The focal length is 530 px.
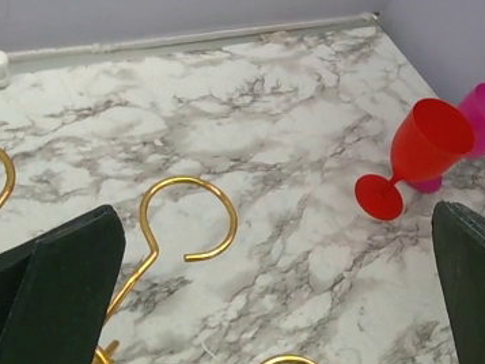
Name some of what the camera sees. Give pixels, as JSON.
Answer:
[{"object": "red wine glass", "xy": [431, 141]}]

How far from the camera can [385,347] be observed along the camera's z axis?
1.981 ft

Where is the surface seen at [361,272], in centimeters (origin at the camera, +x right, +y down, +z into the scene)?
(14.8, 11.1, 65.1)

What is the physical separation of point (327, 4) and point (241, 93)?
283 millimetres

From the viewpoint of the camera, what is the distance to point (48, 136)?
2.087 ft

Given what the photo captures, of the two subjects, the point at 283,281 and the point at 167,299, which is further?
the point at 283,281

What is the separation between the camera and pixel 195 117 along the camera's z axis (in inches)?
28.19

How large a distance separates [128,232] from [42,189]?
102 mm

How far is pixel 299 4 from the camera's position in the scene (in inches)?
34.61

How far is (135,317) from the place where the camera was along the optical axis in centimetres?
54.9

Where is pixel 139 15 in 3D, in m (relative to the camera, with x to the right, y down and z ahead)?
(-0.141, -0.230, 0.741)

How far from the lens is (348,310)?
0.62 meters

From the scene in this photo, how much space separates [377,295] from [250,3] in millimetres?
479

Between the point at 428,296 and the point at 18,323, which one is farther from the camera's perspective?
the point at 428,296

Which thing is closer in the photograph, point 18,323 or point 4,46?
point 18,323

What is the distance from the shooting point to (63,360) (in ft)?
0.39

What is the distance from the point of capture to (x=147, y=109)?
2.299 ft

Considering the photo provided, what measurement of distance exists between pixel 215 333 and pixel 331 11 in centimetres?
62.1
